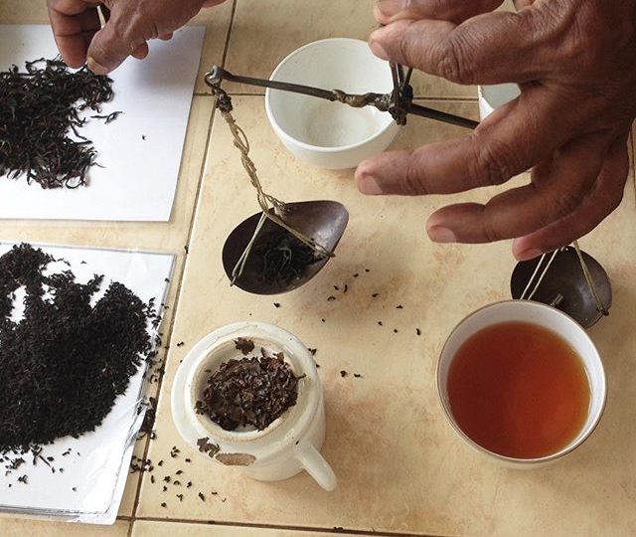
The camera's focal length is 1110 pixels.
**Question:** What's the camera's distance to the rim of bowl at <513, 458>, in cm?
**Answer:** Estimated at 61 cm.

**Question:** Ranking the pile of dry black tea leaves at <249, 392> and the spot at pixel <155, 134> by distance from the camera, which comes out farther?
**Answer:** The more distant is the spot at pixel <155, 134>.

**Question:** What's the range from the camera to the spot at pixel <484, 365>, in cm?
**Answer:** About 65 cm.

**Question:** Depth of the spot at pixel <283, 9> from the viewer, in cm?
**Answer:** Looks like 86 cm.

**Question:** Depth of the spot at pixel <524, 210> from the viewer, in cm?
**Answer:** Roughly 57 cm.

